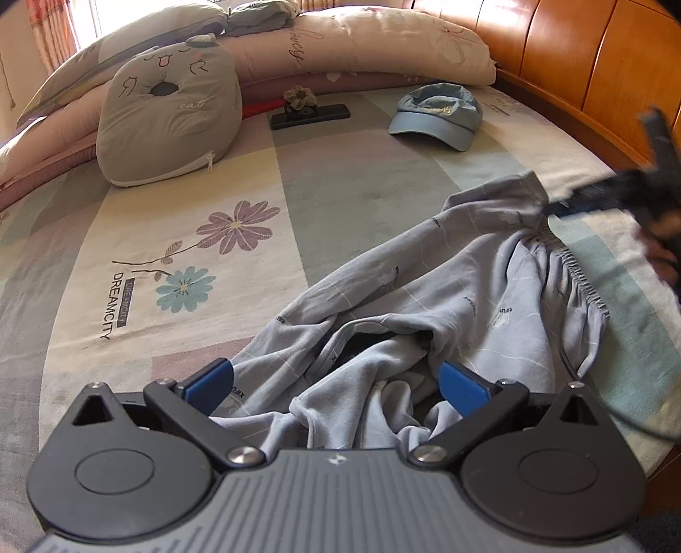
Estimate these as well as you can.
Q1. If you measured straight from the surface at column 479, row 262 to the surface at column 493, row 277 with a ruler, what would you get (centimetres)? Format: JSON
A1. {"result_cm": 2.2}

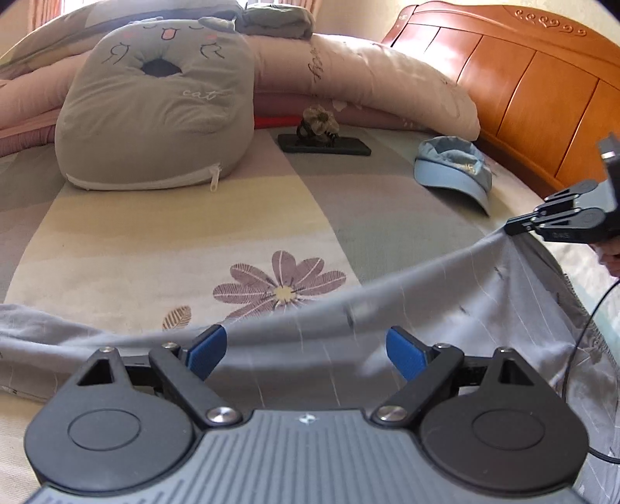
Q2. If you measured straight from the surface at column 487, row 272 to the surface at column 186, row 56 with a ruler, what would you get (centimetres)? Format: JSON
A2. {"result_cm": 49.6}

